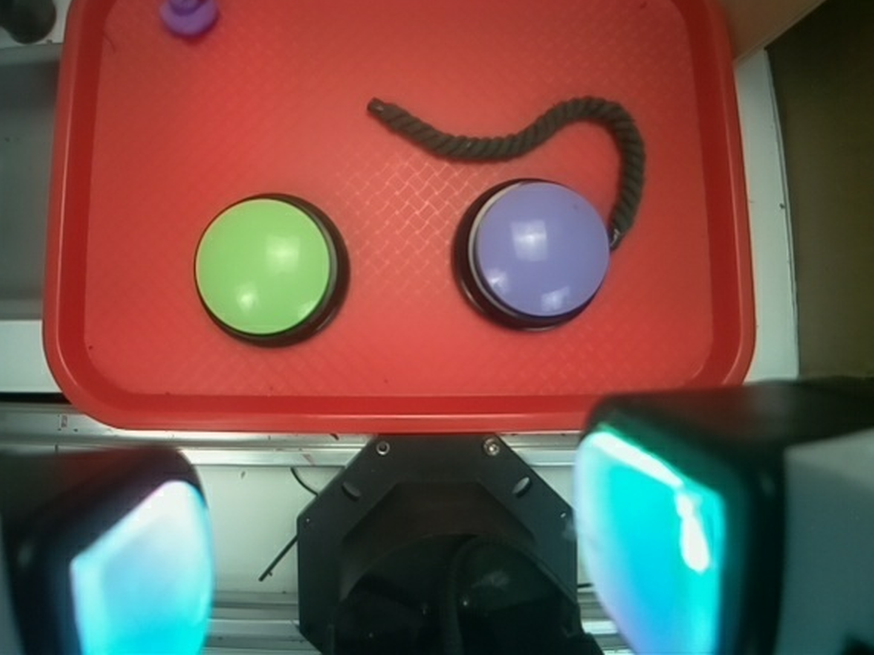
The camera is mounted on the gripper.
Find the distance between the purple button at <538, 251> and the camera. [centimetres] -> It's about 25.7 cm away.
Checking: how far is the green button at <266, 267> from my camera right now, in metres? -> Roughly 0.256 m from the viewpoint.
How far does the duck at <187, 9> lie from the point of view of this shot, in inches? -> Depth: 11.2 in.
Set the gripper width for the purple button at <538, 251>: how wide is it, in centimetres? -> The purple button at <538, 251>: about 7.4 cm.
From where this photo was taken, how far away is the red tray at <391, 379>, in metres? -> I'd say 0.287 m.
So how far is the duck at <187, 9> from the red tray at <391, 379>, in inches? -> Somewhere around 9.7 in.
